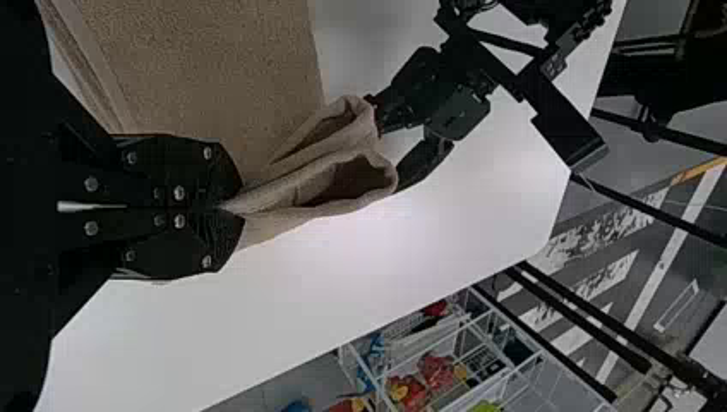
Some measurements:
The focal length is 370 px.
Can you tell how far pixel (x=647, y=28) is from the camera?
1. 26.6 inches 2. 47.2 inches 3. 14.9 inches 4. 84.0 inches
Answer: 4.
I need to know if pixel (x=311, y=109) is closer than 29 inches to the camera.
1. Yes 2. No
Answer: 1.
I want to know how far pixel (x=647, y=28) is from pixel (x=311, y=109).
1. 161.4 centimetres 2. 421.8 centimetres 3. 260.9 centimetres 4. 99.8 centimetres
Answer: 3.
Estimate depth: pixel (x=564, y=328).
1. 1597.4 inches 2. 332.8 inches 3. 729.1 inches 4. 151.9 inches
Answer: 4.
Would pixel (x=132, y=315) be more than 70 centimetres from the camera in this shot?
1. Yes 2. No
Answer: 2.
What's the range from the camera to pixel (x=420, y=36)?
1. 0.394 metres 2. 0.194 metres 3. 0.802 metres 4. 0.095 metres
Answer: 1.
